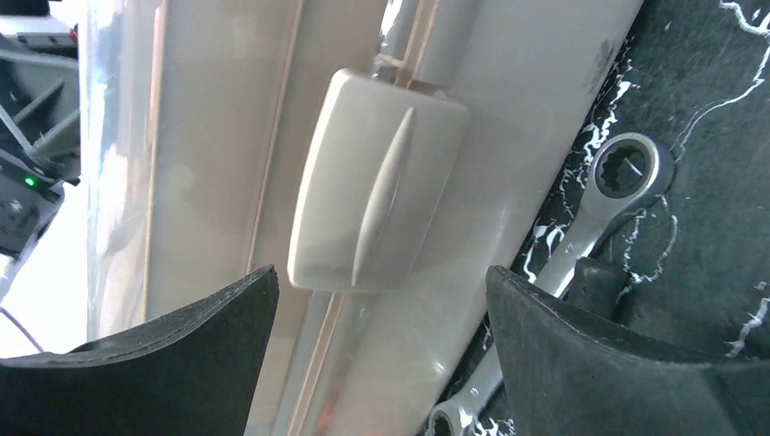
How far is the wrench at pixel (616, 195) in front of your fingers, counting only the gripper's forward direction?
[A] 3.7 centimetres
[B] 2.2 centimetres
[A]
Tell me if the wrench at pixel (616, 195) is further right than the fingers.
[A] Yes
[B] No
[A]
